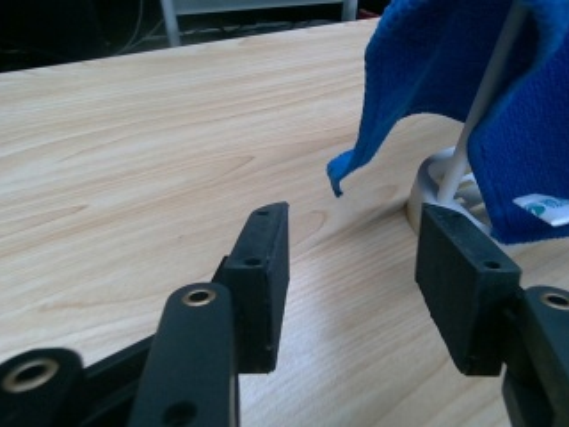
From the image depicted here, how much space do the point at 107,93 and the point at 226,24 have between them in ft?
5.894

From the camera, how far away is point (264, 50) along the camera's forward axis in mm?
353

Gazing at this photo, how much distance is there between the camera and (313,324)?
0.169m

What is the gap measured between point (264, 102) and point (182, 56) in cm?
10.2

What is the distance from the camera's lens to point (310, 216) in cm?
21.3

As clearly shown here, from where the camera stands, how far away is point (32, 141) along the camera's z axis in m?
0.255

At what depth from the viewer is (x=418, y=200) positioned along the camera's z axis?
0.194m

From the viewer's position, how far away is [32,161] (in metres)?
0.242

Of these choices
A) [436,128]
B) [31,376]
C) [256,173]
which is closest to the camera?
[31,376]

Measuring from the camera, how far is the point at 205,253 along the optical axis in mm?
196

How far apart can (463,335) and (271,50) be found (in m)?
0.332

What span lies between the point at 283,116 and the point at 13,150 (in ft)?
0.561

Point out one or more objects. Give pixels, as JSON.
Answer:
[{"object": "blue cloth", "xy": [509, 98]}, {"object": "small white label", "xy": [562, 209]}]

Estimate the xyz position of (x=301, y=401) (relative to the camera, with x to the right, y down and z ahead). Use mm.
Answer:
(7, 72, 148)

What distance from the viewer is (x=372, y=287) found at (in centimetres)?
18.2

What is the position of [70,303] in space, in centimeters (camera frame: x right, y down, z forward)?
(-9.4, 4.0, 17.7)

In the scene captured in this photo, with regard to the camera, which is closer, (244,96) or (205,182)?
(205,182)

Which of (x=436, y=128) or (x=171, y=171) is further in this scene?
(x=436, y=128)
